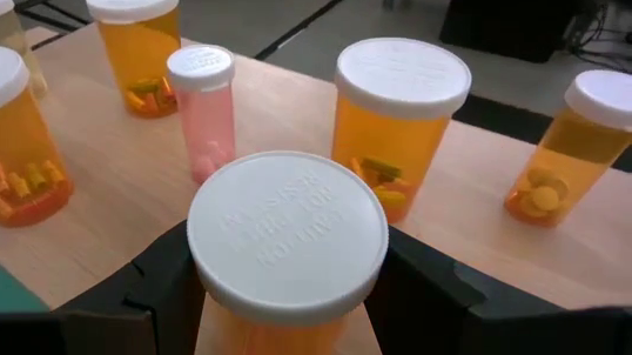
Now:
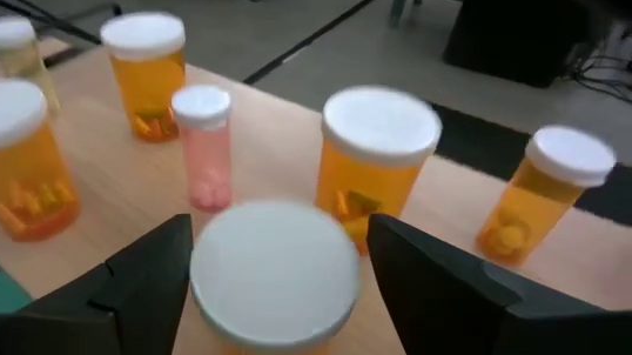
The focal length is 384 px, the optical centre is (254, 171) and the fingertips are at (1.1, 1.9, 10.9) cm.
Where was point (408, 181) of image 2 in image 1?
[434, 138]
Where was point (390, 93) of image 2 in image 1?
[409, 41]
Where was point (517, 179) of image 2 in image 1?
[548, 137]
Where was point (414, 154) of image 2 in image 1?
[442, 103]
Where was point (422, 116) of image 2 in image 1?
[448, 64]
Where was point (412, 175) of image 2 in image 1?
[440, 130]
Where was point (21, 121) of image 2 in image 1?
out of view
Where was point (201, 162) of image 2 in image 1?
[201, 131]
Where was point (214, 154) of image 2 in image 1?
[216, 121]
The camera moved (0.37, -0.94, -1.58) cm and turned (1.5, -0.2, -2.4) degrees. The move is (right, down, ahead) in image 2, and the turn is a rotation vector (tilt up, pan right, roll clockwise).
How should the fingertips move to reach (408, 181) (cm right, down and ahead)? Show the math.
Match in image 1: (434, 138)
Lens distortion: small
Without the rotation = (434, 138) rotated by (-1.5, 0.2, 2.4) degrees = (436, 156)
Parallax in x = 436 - 408 = 28 px
Pixels from centre = 436 - 254 = 182 px
Depth = (focal length · move right - pixels from centre · move ahead) / parallax = (384 · 0.37 - 182 · (-1.58)) / 28 = (142.08 - (-287.56)) / 28 = 429.64 / 28 = 15.3 cm
Right of the camera = (x - centre x) · depth / focal length = (408 - 254) · 15.3 / 384 = 6.1 cm
Down from the camera = (y - centre y) · depth / focal length = (181 - 171) · 15.3 / 384 = 0.4 cm
From the fingertips = (right, down, depth) - fingertips = (6.1, 0.4, 15.3) - (1.1, 1.9, 10.9) = (5.0, -1.5, 4.4) cm
If I closed now, would that point be between the fingertips? no
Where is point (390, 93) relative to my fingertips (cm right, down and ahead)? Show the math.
Match in image 1: (409, 41)
Lens distortion: small
Without the rotation = (409, 41) rotated by (-1.5, 0.2, 2.4) degrees = (414, 58)
Parallax in y = 58 - 93 = -35 px
Pixels from centre = 58 - 171 = -113 px
Depth = (focal length · move down - pixels from centre · move ahead) / parallax = (384 · (-0.94) - (-113) · (-1.58)) / (-35) = (-360.96 - 178.54) / (-35) = -539.5 / (-35) = 15.4 cm
Right of the camera = (x - centre x) · depth / focal length = (390 - 254) · 15.4 / 384 = 5.5 cm
Down from the camera = (y - centre y) · depth / focal length = (93 - 171) · 15.4 / 384 = -3.1 cm
From the fingertips = (right, down, depth) - fingertips = (5.5, -3.1, 15.4) - (1.1, 1.9, 10.9) = (4.4, -5.0, 4.5) cm
If I closed now, would that point be between the fingertips? no
